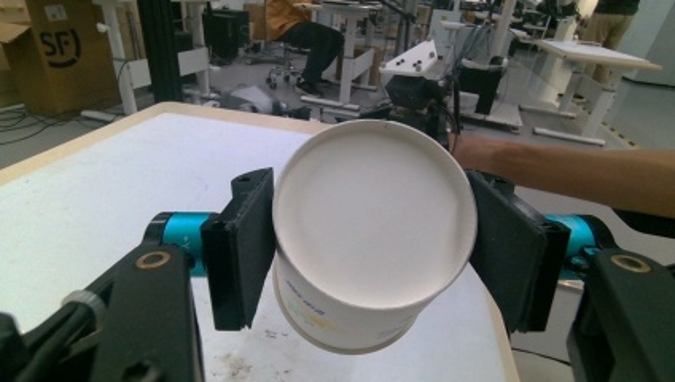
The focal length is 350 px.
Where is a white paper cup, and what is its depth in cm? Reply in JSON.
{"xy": [373, 209], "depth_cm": 9.3}
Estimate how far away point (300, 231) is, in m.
0.089
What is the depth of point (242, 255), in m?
0.076
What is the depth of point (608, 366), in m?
0.062
